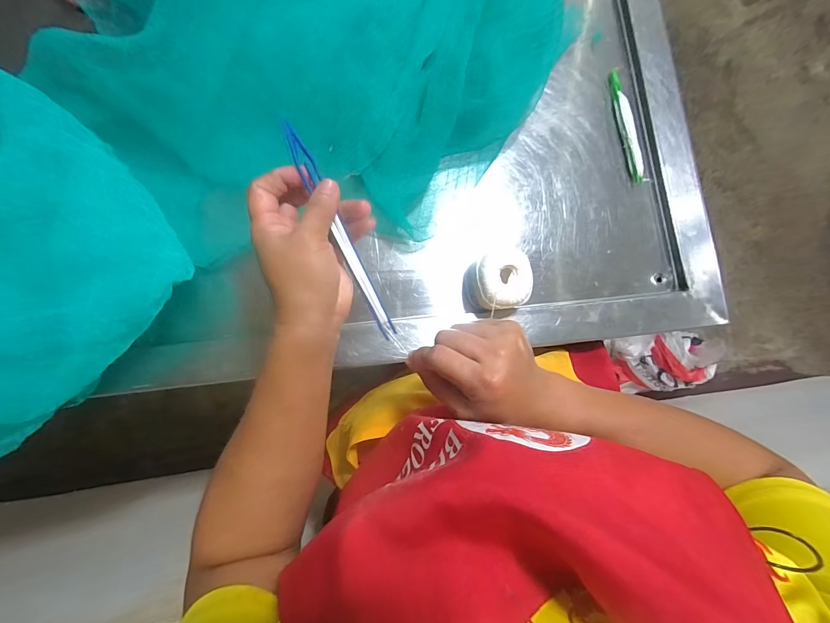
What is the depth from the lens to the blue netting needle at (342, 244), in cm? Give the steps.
Opposite edges: (284, 124), (394, 341)
True size parallel to the image plane ≈ 19.6 cm
Size in the image = √((394 − 284)² + (341 − 124)²) = 243 px
Focal length ≈ 350 px
Depth = focal length × true size / size in the image = 350 × 19.6 / 243 = 28.2 cm
